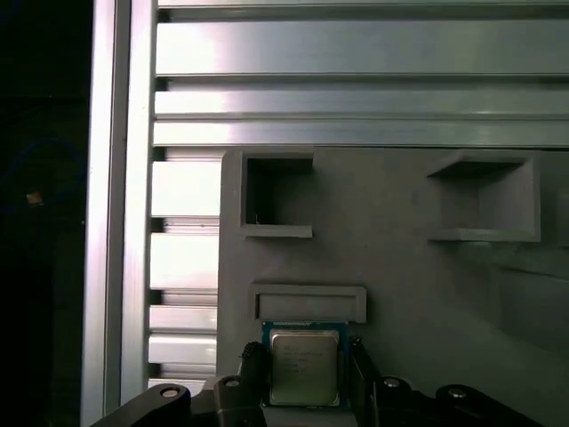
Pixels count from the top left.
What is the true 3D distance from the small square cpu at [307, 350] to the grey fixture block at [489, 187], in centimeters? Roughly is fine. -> 12 cm
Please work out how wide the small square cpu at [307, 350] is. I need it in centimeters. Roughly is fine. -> 3 cm
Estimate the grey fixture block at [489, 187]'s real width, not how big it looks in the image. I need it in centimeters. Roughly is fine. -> 5 cm
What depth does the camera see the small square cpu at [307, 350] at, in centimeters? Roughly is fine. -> 15 cm
